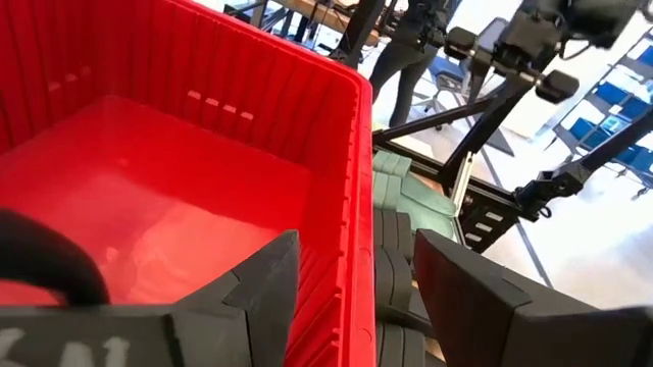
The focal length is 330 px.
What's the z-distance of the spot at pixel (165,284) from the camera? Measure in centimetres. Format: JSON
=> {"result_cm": 37}
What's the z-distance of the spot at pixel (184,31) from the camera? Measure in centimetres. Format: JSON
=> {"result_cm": 51}
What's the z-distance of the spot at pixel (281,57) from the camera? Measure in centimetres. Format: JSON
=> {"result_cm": 53}
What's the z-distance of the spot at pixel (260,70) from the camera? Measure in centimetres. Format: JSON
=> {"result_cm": 54}
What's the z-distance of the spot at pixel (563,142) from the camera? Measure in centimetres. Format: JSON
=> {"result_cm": 383}
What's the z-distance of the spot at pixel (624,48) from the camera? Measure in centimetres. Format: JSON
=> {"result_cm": 374}
